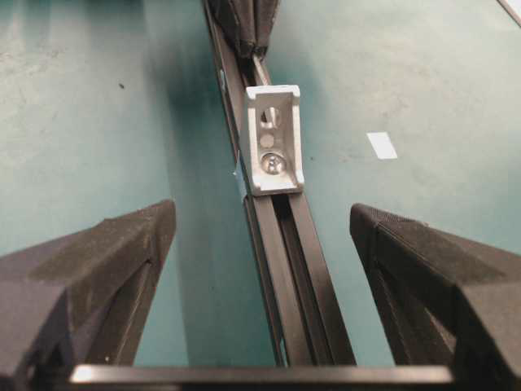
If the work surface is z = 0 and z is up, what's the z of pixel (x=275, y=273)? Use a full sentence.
Pixel (x=275, y=273) is 3.6 cm above the work surface.
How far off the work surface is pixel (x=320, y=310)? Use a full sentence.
Pixel (x=320, y=310) is 3.9 cm above the work surface.
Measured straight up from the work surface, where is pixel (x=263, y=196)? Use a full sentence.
Measured up from the work surface, pixel (x=263, y=196) is at 3.7 cm.
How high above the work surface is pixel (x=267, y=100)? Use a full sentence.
Pixel (x=267, y=100) is 6.1 cm above the work surface.
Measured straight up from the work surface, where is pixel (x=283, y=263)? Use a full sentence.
Measured up from the work surface, pixel (x=283, y=263) is at 3.6 cm.
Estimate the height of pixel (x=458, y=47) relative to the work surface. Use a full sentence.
Measured up from the work surface, pixel (x=458, y=47) is at 0.0 cm.
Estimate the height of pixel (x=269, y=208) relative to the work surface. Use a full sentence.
Measured up from the work surface, pixel (x=269, y=208) is at 3.7 cm.
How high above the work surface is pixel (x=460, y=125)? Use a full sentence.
Pixel (x=460, y=125) is 0.0 cm above the work surface.
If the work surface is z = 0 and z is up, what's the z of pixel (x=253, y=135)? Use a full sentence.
Measured up from the work surface, pixel (x=253, y=135) is at 5.2 cm.
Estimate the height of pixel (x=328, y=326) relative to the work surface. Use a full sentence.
Pixel (x=328, y=326) is 3.9 cm above the work surface.
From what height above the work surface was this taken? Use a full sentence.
The camera is 18.1 cm above the work surface.
